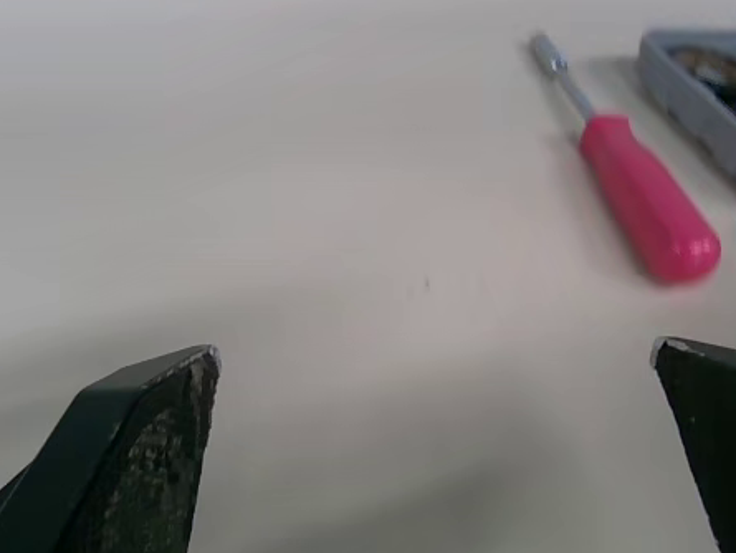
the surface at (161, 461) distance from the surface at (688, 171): 9.1in
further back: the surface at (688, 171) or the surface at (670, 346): the surface at (688, 171)
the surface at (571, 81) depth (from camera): 10.4in
